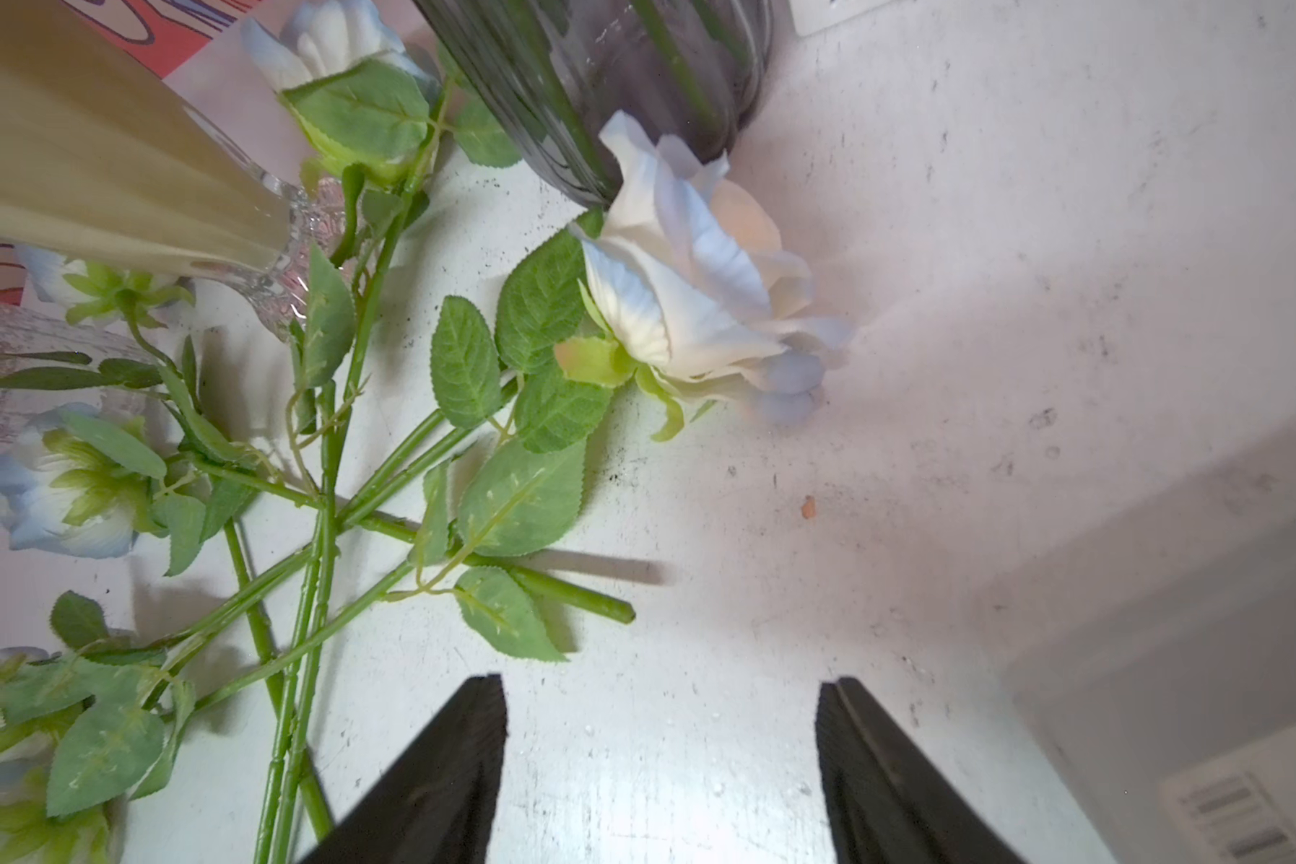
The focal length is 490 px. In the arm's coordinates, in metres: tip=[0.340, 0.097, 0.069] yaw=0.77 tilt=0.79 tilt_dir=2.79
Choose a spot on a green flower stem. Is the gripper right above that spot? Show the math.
Green flower stem: at (310, 787)
Spot straight below the gripper: (752, 650)
Error right in the picture ≈ -0.202 m
Error up in the picture ≈ -0.070 m
Picture right, in the arm's axes = (cos(yaw), sin(yaw)) = (cos(0.77), sin(0.77)) = (0.718, 0.696)
Picture up, in the arm's axes = (-sin(yaw), cos(yaw)) = (-0.696, 0.718)
Move = error right * picture right + error up * picture up = -0.202 * (0.718, 0.696) + (-0.070) * (-0.696, 0.718) = (-0.096, -0.191) m
Goal = tip + move = (0.340, 0.097) + (-0.096, -0.191) = (0.244, -0.094) m
Distance to move = sqrt((-0.096)^2 + (-0.191)^2) = 0.214 m
Lined up (within 0.02 m)? 0.214 >= 0.02, so no
